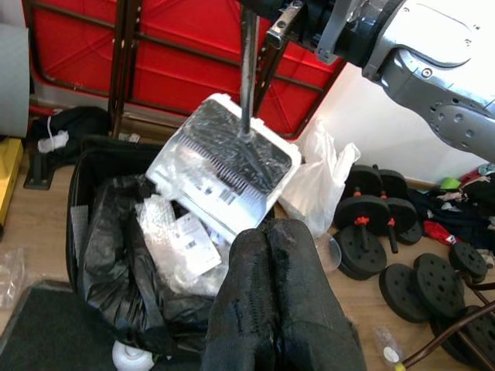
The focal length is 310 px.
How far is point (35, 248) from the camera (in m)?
0.81
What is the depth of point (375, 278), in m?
1.16
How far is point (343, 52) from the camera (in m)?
0.24
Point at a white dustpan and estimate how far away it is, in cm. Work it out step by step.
Position in the image: (223, 166)
Edge pixels: (176, 132), (273, 203)
Apparent size = √((273 − 176)² + (203 − 132)²) = 120 px
Physical size ≈ 25.2 cm
Distance from the camera = focal length × physical size / apparent size = 310 × 25.2 / 120 = 65.1 cm
